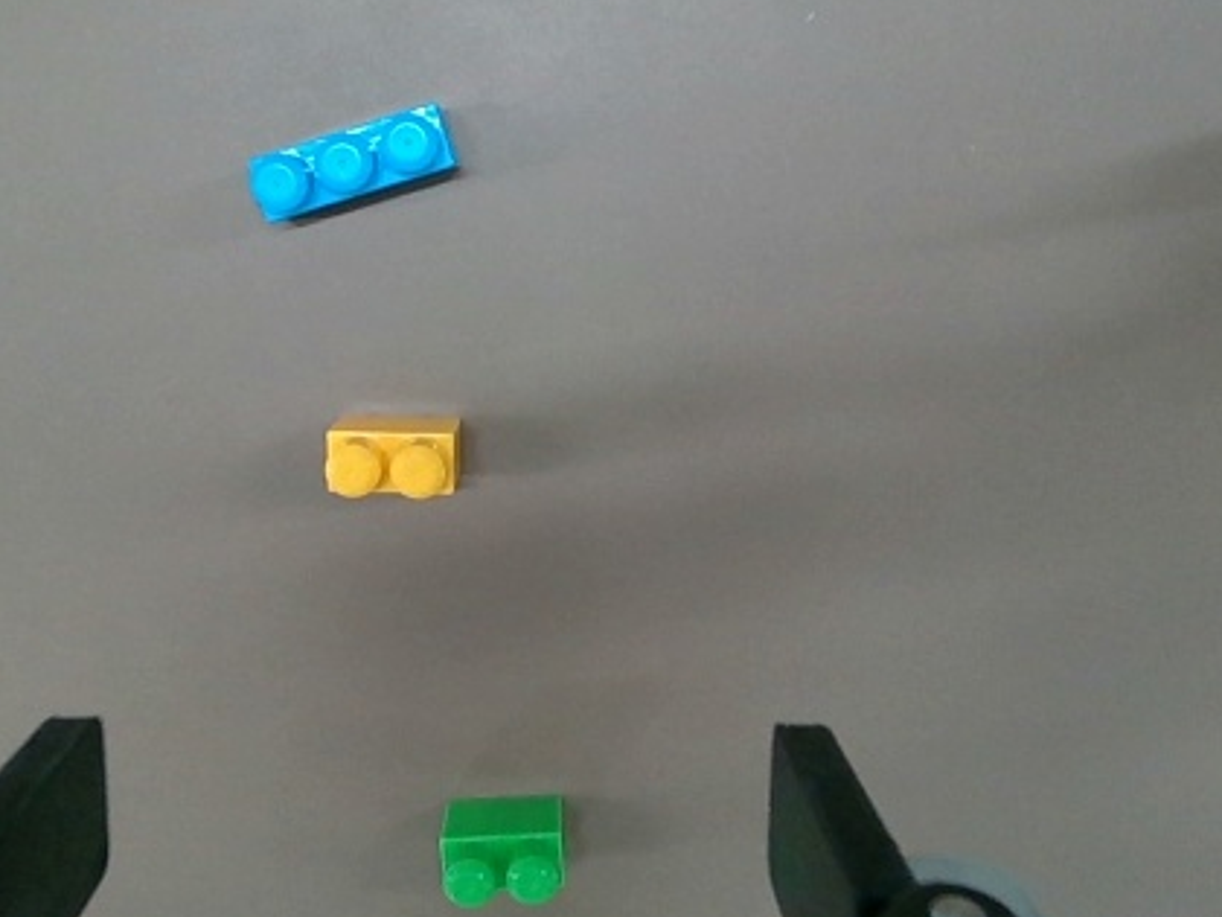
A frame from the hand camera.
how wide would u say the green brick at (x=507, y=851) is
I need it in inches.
My estimate is 2.5 in.
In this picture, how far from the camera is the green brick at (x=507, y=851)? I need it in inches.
Estimated at 22.6 in.
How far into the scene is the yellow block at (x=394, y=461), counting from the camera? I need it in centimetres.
About 54.5 cm from the camera.
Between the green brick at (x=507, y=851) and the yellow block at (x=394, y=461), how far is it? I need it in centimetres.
Around 21.3 cm, point to point.
